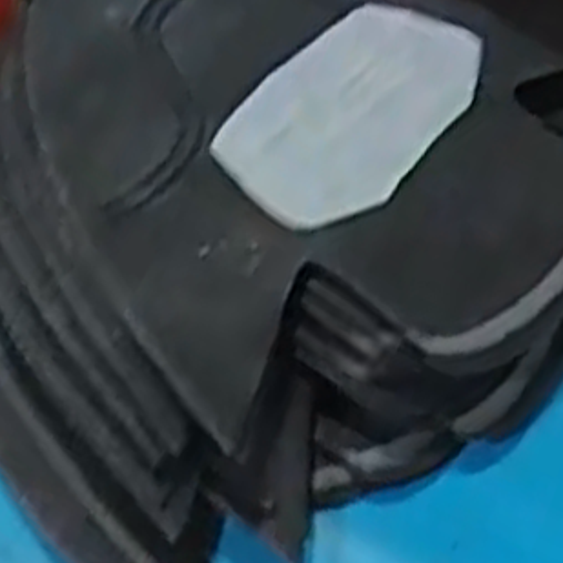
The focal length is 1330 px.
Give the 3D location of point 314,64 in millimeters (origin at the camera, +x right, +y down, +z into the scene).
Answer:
(10, -68, 411)

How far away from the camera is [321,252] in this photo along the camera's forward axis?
37.5cm

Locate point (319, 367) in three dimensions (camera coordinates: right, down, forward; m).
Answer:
(0.011, 0.024, 0.380)

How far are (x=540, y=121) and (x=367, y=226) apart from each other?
74 mm

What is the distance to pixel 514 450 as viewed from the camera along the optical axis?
0.405 meters

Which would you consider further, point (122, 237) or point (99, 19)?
point (99, 19)

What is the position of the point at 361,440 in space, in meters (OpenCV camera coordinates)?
(0.023, 0.046, 0.389)

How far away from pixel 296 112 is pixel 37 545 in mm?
147

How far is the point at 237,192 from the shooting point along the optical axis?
383 mm

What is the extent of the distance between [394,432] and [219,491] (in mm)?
58

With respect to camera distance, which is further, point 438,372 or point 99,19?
point 99,19

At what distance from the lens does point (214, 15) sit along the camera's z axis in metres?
0.419

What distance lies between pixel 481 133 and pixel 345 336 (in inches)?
3.29

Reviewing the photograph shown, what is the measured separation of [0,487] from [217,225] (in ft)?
0.321

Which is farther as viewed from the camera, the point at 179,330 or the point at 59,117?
the point at 59,117

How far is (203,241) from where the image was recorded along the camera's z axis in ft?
1.201

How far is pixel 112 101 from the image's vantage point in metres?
0.395

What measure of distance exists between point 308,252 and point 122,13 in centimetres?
10.3

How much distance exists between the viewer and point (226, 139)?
39.3 cm

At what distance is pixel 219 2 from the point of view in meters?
0.422

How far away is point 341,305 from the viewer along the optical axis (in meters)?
0.374
